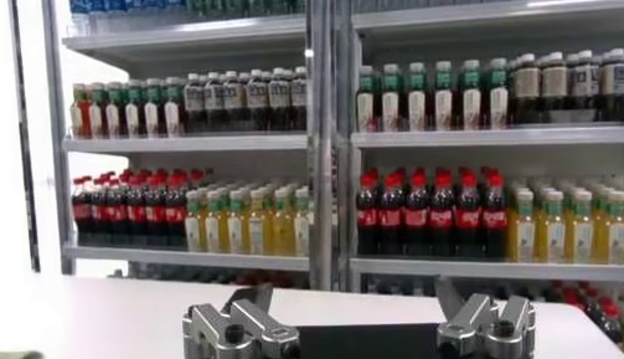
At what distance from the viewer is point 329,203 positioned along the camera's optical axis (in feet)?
3.565

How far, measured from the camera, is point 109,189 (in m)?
1.427

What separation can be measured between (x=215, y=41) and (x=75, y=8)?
528mm

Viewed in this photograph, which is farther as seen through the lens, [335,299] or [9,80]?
[9,80]

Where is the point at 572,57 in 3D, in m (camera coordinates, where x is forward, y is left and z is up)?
(1.049, -0.693, 0.324)

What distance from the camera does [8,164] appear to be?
238.4 centimetres

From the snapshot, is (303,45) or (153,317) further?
(303,45)

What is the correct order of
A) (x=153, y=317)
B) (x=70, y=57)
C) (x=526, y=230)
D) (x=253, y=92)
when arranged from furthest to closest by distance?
(x=70, y=57), (x=253, y=92), (x=526, y=230), (x=153, y=317)

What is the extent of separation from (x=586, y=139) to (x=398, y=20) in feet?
1.920

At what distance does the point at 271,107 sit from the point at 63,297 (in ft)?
2.488

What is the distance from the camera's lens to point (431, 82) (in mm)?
1165

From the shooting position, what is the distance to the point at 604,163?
128.2 cm

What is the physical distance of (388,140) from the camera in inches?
45.05

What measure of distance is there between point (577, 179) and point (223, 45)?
1220 millimetres

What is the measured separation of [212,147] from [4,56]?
1.762m

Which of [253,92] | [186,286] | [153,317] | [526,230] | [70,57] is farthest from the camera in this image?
[70,57]

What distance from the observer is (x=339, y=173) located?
1160mm

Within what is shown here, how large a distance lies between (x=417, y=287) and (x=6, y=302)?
3.329 feet

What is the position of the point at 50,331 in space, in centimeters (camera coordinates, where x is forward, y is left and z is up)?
(60.7, 37.3, -21.7)

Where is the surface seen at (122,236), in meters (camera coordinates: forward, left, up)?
(1.419, 0.631, -0.193)

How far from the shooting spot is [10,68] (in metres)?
2.322

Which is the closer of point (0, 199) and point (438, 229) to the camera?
point (438, 229)

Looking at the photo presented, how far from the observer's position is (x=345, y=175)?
3.842ft
